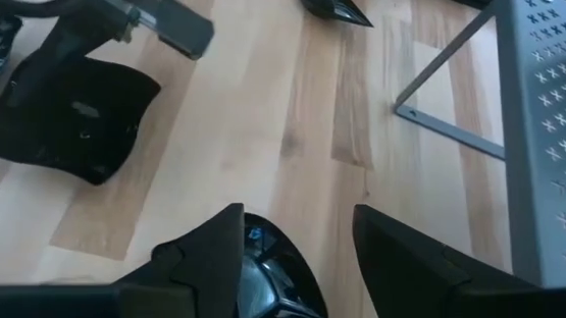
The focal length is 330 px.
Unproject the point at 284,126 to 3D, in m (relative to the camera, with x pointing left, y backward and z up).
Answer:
(-0.001, -0.286, 0.028)

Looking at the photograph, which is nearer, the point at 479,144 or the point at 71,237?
the point at 71,237

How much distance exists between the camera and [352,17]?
35.2 centimetres

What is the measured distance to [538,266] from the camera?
12.2cm

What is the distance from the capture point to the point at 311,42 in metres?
0.34

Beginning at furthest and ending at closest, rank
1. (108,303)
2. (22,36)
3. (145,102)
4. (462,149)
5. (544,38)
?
(462,149), (22,36), (145,102), (544,38), (108,303)

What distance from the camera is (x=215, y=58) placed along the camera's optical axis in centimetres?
30.0

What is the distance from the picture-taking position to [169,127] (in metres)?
0.26

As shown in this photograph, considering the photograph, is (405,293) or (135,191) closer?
(405,293)

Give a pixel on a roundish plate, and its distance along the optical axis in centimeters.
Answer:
(277, 280), 20.2 centimeters

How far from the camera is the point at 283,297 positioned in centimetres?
19.9

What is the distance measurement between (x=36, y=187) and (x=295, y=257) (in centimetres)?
17.6

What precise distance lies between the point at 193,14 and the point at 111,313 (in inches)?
7.18

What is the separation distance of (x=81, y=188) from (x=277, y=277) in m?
0.14

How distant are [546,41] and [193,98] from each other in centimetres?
23.9

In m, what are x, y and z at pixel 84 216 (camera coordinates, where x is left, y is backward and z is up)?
(0.130, -0.211, -0.038)

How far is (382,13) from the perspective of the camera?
39.8cm

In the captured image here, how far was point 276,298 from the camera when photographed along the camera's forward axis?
198mm
